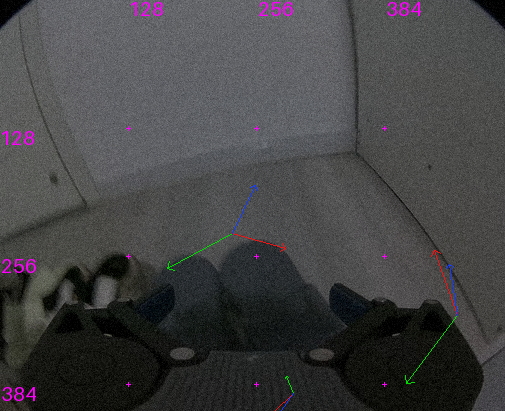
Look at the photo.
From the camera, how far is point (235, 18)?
Around 36.7 cm.
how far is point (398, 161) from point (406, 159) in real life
Around 2.6 cm.
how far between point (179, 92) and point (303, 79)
Around 28.3 cm.
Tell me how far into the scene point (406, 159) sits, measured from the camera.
Around 39.4 cm.
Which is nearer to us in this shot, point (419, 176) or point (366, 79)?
Point (419, 176).
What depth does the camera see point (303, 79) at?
Around 46.8 cm.
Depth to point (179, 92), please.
Around 45.4 cm.
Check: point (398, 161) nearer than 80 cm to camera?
Yes.
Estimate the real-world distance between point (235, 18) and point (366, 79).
Around 32.7 cm.
